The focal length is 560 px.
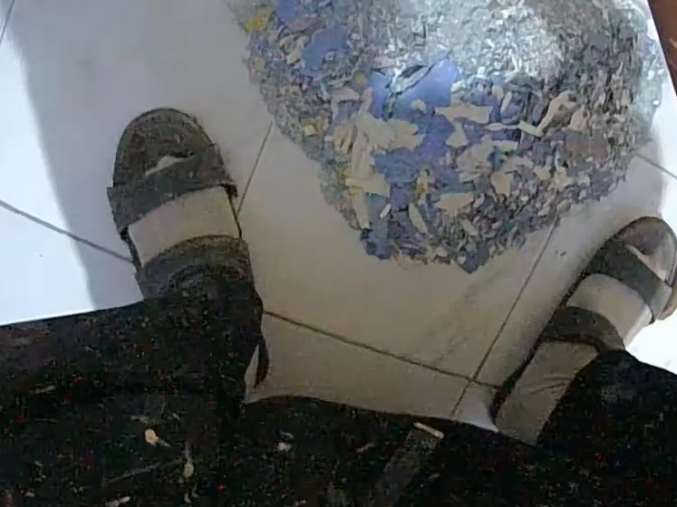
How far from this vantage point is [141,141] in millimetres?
471

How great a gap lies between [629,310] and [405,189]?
0.274 metres

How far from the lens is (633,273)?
52.6cm

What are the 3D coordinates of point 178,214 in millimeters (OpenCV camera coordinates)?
(-142, -34, 481)

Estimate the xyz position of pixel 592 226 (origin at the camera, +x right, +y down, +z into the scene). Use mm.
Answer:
(257, -25, 526)

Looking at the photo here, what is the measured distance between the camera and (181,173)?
0.476 metres

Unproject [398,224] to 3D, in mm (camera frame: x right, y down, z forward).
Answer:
(56, -27, 518)

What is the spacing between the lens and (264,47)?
1.522 feet

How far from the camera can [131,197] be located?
48.3 centimetres

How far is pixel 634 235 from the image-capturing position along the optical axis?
526 millimetres

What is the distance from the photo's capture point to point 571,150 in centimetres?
48.4

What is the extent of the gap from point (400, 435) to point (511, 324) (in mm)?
202

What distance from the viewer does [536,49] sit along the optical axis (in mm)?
442

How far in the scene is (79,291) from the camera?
530 millimetres

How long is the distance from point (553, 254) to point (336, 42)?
0.302 m
